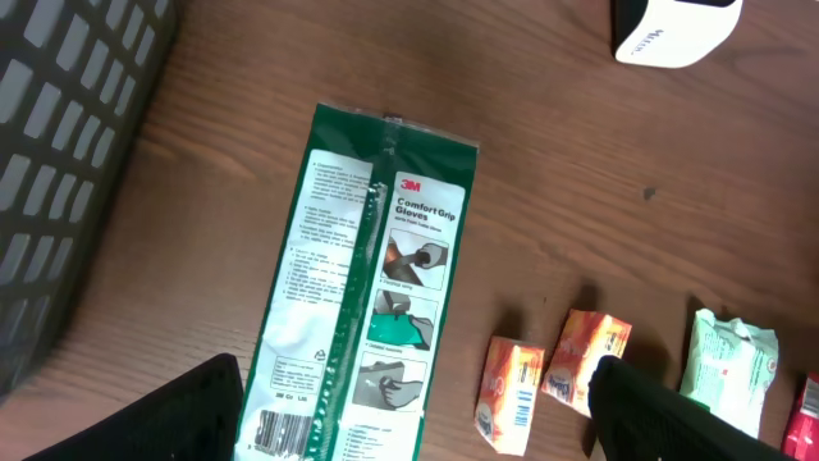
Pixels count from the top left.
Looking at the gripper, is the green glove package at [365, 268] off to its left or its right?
The answer is left.
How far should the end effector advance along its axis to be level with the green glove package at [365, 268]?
About 20.4 cm along the axis.
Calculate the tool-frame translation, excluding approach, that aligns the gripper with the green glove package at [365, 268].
You'd move 3.6 cm left and 9.4 cm down.
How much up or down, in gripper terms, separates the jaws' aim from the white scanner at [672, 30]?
Looks like 7.1 cm up.
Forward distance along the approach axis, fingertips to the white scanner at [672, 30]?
About 32.2 cm along the axis.
